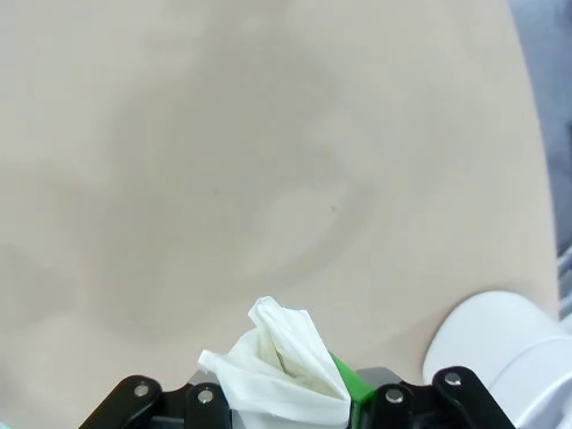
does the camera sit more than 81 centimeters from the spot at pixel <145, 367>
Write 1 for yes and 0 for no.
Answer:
0
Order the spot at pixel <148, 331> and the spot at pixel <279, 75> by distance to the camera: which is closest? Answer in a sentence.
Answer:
Of the spot at pixel <148, 331> and the spot at pixel <279, 75>, the shallower in depth is the spot at pixel <279, 75>.
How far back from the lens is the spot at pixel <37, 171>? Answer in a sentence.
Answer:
Seen from the camera, the spot at pixel <37, 171> lies at a depth of 26.2 centimeters.
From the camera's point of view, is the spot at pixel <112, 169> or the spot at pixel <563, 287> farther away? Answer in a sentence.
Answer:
Of the spot at pixel <563, 287> and the spot at pixel <112, 169>, the camera is farther from the spot at pixel <563, 287>.
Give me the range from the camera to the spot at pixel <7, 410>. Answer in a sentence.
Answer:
Along the camera's viewing axis, the spot at pixel <7, 410> is 32.3 centimeters out.
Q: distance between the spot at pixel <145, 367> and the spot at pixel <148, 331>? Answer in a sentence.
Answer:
Going straight from the spot at pixel <145, 367> to the spot at pixel <148, 331> covers 4.0 centimeters.
